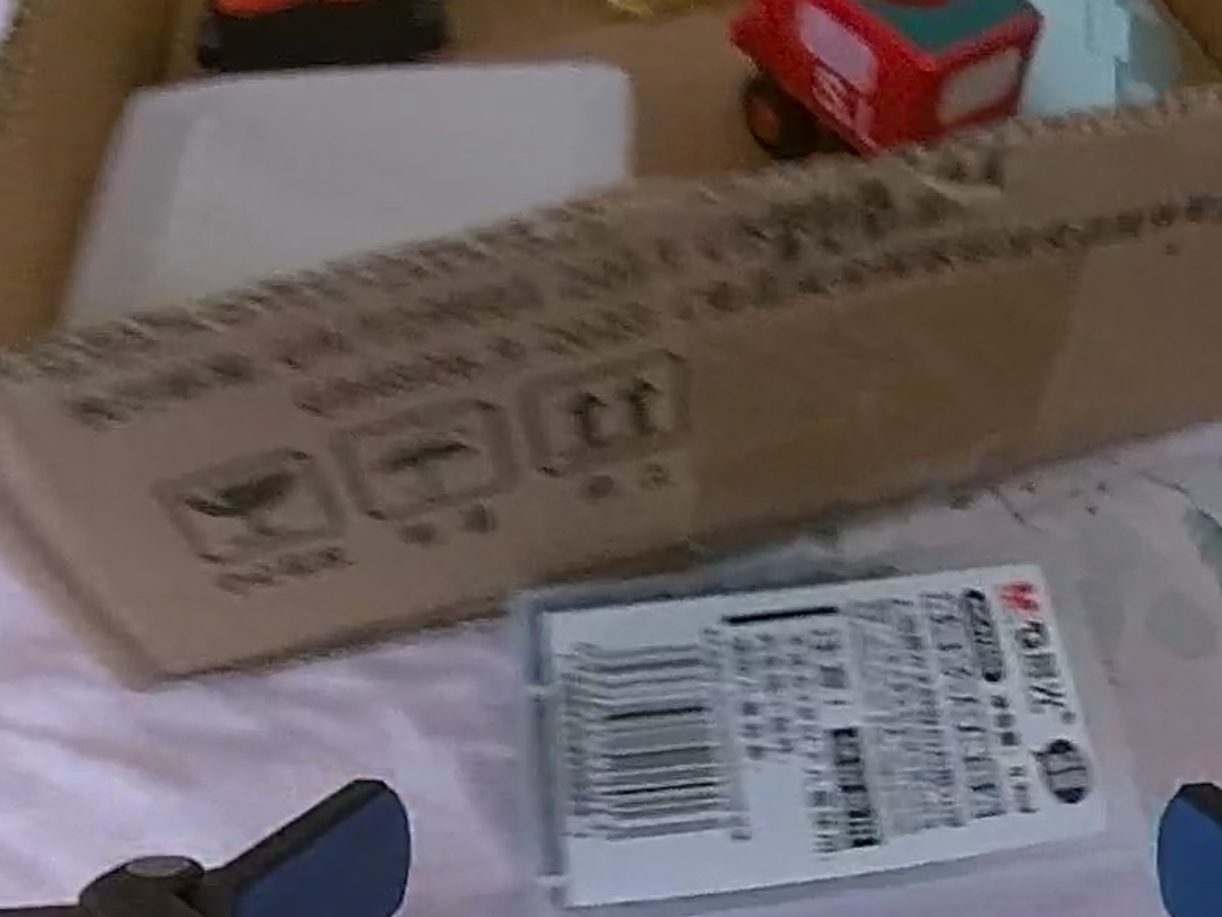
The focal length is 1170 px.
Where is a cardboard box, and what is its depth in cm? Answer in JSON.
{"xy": [723, 351], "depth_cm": 14.5}
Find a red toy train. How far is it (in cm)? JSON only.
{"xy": [879, 39], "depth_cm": 17.1}
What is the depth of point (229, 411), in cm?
12.3
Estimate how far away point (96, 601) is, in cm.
14.1
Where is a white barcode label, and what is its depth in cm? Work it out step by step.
Location: (749, 740)
Endpoints: (548, 762), (1081, 708)
Size in the image = √((1081 − 548)² + (762 − 708)²) = 536 px
Real size ≈ 7.7 cm
Distance from the camera = focal length × real size / size in the image = 1170 × 7.7 / 536 = 16.8 cm
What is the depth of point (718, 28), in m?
0.241
